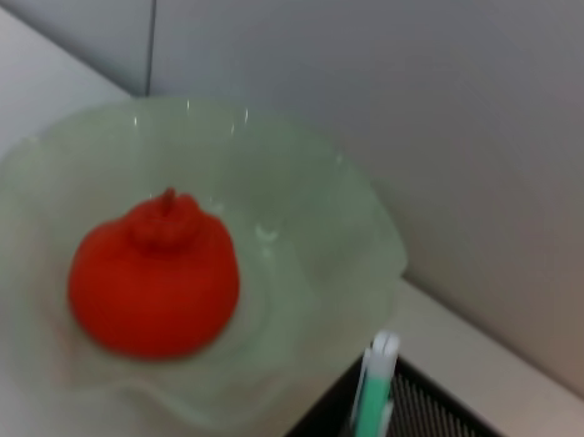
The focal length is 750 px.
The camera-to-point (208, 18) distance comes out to 47.6 centimeters.
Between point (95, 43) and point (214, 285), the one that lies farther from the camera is point (95, 43).
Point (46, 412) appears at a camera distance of 35.9 centimeters.
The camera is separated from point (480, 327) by 45.4 centimeters.
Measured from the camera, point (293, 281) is 43.7 centimeters away.
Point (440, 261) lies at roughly 45.1 centimeters from the camera.
